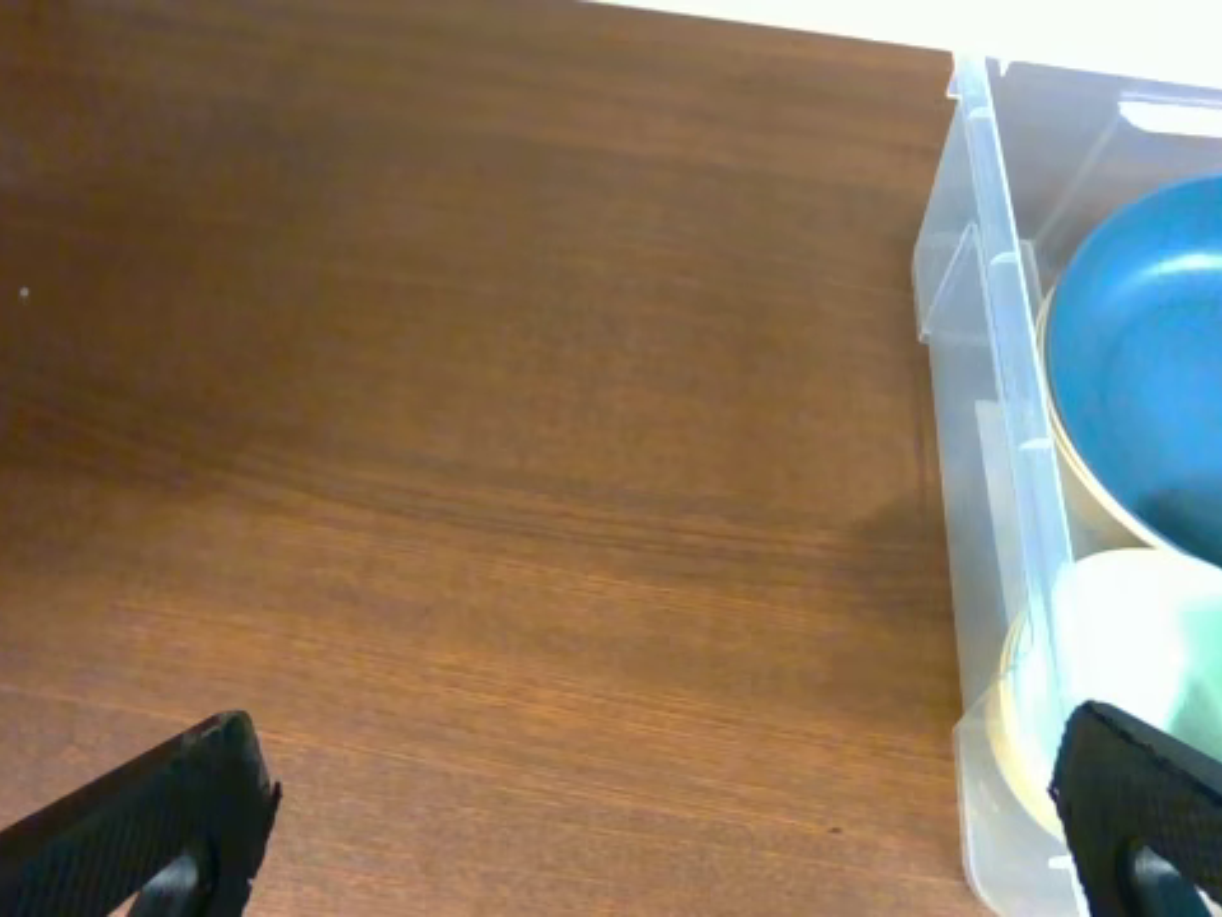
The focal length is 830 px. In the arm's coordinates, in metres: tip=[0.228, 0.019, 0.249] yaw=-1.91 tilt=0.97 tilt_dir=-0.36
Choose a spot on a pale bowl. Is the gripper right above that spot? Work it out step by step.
Pale bowl: at (1200, 683)
Where the gripper would land: (640, 874)
Error right in the image: about 0.224 m
Error up in the image: about 0.069 m
Image right, in the arm's axes = (cos(yaw), sin(yaw)) = (cos(-1.91), sin(-1.91)) = (-0.333, -0.943)
Image up, in the arm's axes = (-sin(yaw), cos(yaw)) = (0.943, -0.333)
Move = error right * image right + error up * image up = 0.224 * (-0.333, -0.943) + 0.069 * (0.943, -0.333) = (-0.010, -0.234) m
New position = tip + move = (0.228, 0.019) + (-0.010, -0.234) = (0.218, -0.215) m
Length of the move = sqrt((-0.010)^2 + (-0.234)^2) = 0.234 m
Lined up (within 0.02 m)? 0.234 >= 0.02, so no
